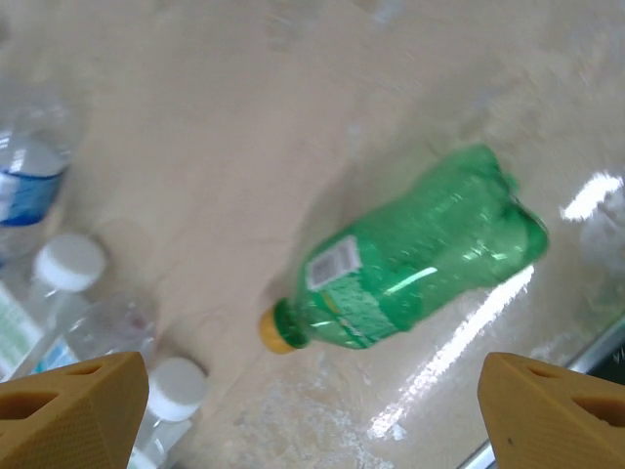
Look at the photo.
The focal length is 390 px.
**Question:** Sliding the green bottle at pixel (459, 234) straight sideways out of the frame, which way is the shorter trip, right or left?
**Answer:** right

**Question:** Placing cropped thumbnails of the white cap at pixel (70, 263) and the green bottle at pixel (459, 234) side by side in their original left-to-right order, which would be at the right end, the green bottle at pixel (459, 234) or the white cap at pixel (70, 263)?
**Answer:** the green bottle

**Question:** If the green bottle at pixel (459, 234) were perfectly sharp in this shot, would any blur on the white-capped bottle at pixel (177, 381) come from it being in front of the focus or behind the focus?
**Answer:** behind the focus

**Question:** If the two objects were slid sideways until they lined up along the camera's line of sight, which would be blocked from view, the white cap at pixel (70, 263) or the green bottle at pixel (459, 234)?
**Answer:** the white cap

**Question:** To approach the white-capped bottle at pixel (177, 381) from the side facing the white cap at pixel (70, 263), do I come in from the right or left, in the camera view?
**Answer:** left

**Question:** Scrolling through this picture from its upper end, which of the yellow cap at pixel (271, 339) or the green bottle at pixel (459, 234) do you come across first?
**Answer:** the green bottle

